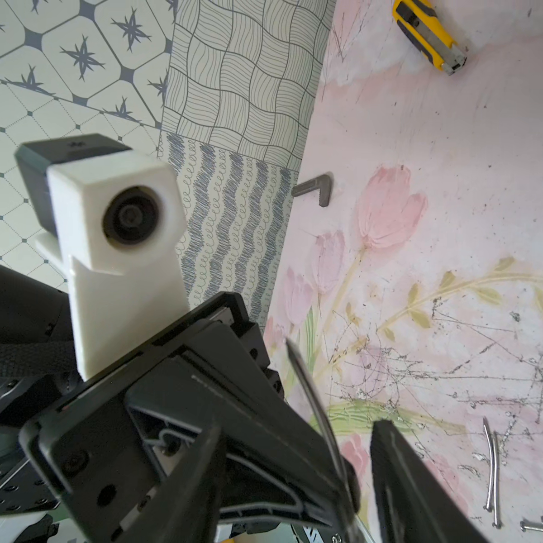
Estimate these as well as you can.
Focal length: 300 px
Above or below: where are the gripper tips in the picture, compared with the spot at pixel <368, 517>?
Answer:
The gripper tips appear above the spot at pixel <368, 517> in the picture.
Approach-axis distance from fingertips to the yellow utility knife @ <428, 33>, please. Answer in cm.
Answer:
Along where the gripper points, the separation between its tips and the yellow utility knife @ <428, 33> is 36.9 centimetres.
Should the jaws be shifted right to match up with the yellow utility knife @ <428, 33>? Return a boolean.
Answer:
true
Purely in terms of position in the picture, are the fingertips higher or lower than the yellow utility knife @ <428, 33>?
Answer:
In the picture, the fingertips appear lower than the yellow utility knife @ <428, 33>.
